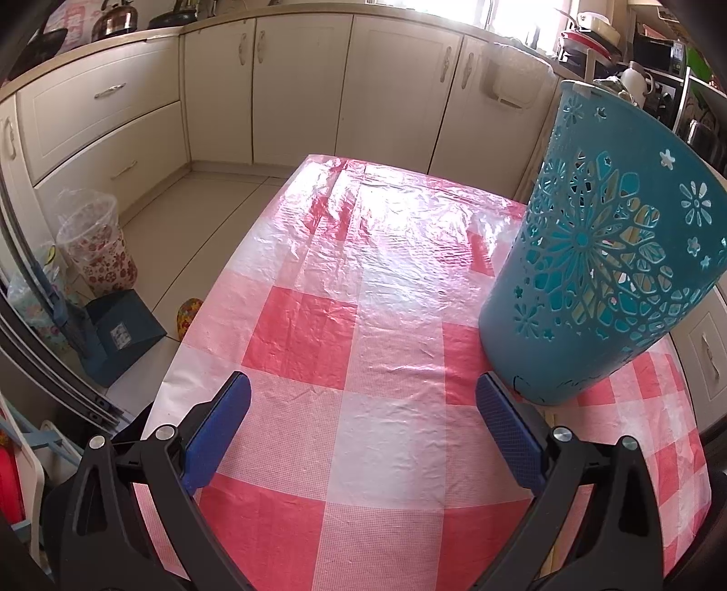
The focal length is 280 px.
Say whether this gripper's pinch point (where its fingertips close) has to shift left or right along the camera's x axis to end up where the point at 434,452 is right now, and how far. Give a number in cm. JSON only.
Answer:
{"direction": "right", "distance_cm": 3.5}

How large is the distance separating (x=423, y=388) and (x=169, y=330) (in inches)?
27.51

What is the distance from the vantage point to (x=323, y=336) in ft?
0.49

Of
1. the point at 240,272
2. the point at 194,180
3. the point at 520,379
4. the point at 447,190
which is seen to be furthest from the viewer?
the point at 194,180

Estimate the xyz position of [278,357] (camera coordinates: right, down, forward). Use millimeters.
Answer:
(-42, 31, 136)

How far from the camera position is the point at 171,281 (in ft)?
2.29

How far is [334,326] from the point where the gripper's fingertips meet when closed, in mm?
34

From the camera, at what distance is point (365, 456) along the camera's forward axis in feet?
0.36

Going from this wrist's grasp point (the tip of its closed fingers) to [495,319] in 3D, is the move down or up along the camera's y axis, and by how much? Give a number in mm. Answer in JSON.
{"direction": "up", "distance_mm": 20}

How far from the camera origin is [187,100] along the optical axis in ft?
2.73

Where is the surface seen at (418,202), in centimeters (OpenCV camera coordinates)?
(5.7, -9.4, 26.8)

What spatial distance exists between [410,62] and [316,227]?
900 millimetres

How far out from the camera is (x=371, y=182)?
0.28m

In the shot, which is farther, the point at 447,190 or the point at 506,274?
the point at 447,190

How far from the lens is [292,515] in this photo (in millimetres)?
87

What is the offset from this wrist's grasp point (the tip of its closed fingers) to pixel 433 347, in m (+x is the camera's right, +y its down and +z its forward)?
(0.042, -0.004, 0.027)

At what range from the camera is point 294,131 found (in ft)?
3.12

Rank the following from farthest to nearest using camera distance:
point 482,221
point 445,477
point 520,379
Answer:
point 482,221, point 520,379, point 445,477

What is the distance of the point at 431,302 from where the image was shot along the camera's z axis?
18.2 centimetres

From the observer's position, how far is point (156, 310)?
0.62m

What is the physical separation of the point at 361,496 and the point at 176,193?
1.33 meters

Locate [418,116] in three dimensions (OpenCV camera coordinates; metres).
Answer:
(0.205, -0.640, 0.838)

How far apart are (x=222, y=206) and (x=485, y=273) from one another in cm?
104.7

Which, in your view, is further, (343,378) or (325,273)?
(325,273)

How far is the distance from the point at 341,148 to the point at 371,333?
102.3cm

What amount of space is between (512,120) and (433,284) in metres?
0.97
